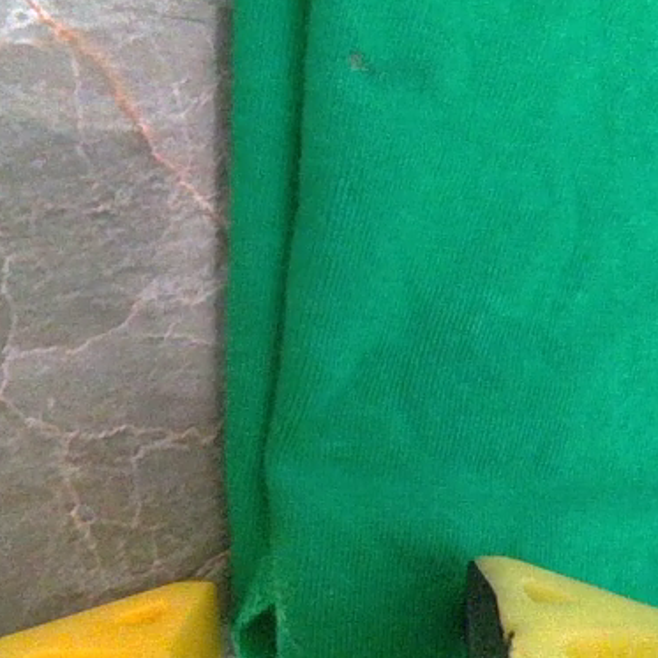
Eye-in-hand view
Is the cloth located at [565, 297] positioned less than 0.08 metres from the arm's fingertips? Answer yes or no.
Yes

